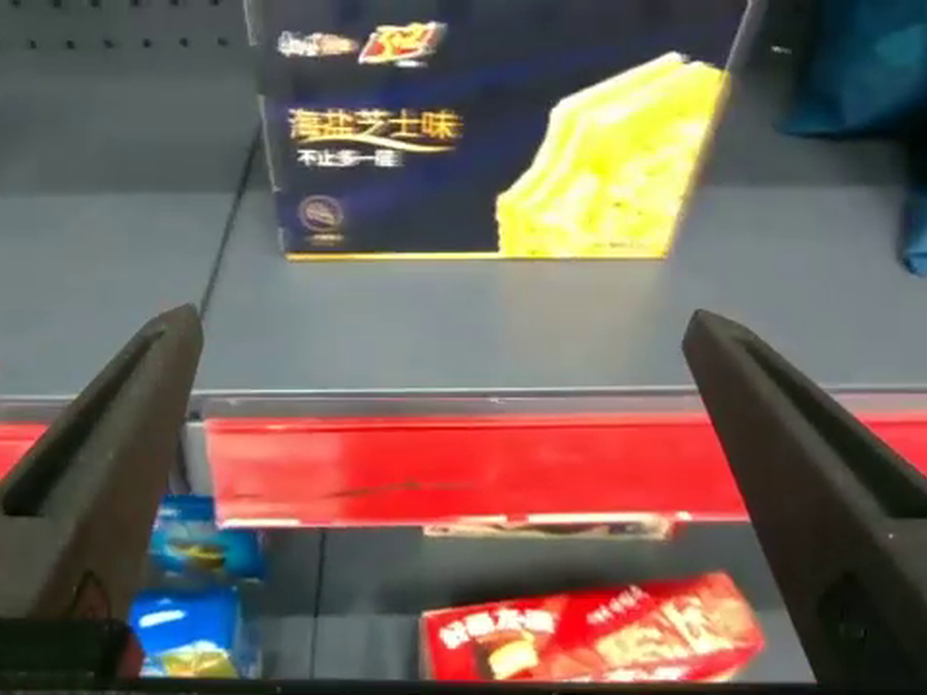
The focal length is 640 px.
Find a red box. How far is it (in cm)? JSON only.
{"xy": [599, 628], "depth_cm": 47.9}
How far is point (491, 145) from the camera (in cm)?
24.8
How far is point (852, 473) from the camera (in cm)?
8.5
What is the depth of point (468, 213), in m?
0.27
